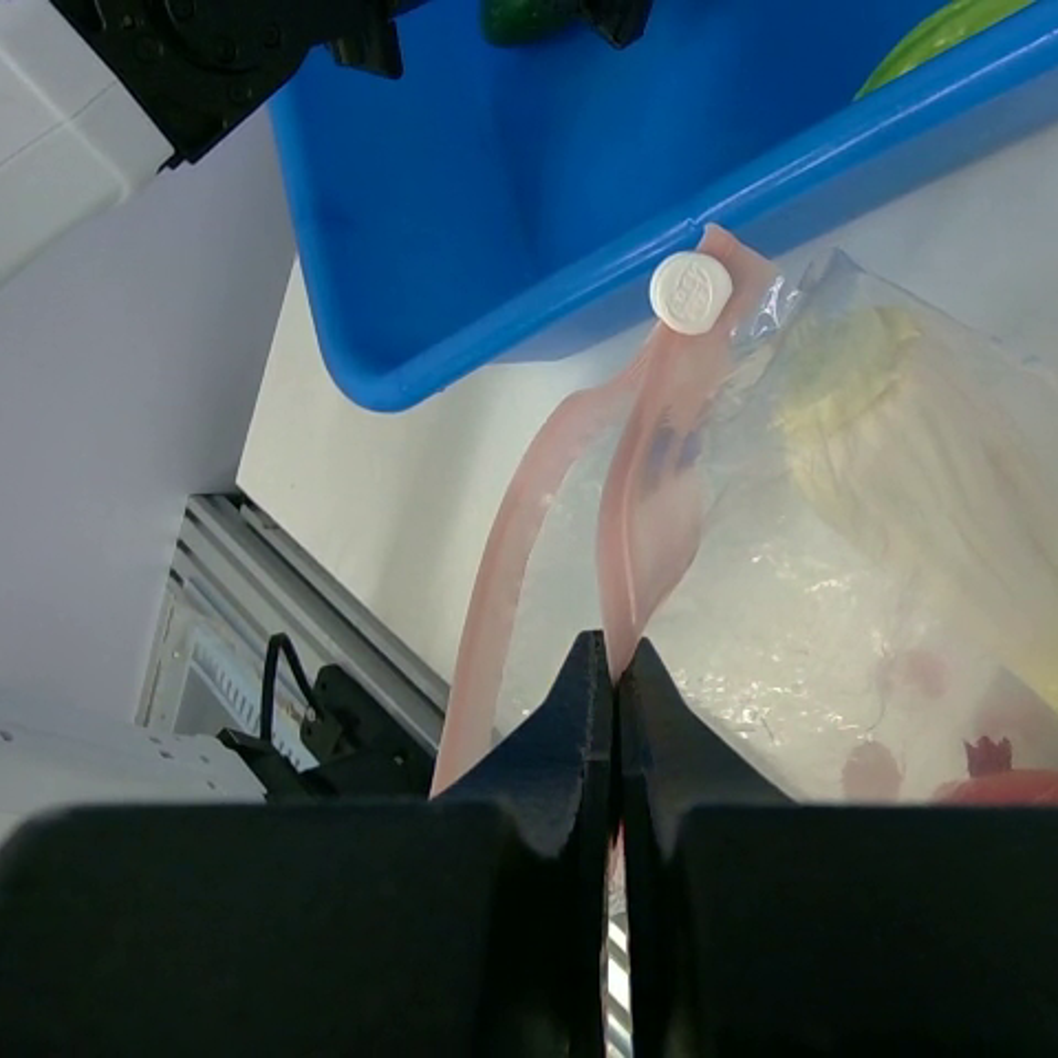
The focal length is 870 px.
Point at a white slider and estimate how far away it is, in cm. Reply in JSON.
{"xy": [688, 289], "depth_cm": 17.4}
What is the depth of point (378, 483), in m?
0.563
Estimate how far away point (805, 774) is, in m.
0.416
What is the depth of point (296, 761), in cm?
61.7
